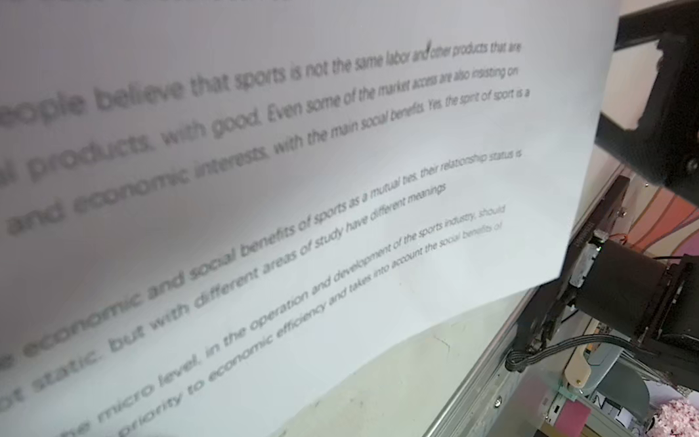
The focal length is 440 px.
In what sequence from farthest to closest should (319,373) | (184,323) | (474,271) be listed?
(474,271), (319,373), (184,323)

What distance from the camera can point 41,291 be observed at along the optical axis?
68mm

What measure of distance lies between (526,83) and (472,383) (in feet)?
0.624

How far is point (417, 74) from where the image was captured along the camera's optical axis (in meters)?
0.108

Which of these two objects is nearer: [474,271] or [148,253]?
[148,253]

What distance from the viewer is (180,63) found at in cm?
6.9

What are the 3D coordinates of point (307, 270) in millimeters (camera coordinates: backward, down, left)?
(-110, 12, 9)

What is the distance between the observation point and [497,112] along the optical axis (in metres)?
0.144

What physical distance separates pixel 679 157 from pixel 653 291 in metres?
0.179

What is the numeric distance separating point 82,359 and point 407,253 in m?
0.089

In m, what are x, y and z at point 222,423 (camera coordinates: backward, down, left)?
(-0.109, 0.046, 0.029)

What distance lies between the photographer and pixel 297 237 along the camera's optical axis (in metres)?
0.102

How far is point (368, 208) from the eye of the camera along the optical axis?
116 millimetres

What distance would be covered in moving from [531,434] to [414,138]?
26.74 inches

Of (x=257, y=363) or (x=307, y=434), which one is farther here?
(x=307, y=434)

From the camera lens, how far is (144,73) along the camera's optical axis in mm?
66

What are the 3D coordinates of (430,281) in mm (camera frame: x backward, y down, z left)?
(-159, 22, -30)

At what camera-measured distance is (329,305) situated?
0.122 metres

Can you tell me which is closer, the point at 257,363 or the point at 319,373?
the point at 257,363

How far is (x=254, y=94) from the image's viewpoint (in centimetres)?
8.0

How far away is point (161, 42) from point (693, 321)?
34.3cm

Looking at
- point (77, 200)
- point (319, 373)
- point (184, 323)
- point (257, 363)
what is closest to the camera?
point (77, 200)

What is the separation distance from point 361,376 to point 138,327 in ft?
0.291
